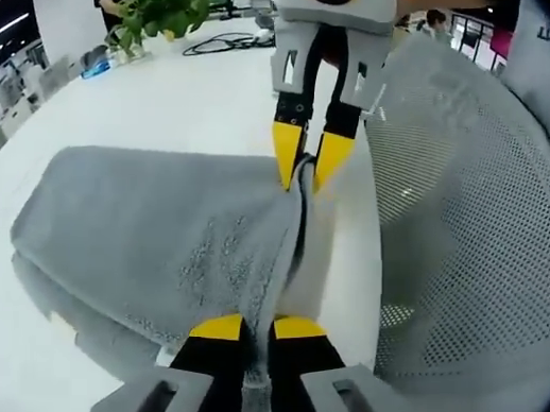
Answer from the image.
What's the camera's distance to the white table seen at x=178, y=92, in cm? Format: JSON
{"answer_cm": 33.7}
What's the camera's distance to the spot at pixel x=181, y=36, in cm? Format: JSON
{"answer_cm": 50.8}
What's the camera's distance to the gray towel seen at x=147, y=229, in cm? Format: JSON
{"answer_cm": 15.1}
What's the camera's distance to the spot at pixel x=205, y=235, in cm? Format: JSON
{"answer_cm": 14.7}
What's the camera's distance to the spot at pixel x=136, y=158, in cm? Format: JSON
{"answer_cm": 20.1}
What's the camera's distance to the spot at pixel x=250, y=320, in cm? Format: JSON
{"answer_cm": 10.8}
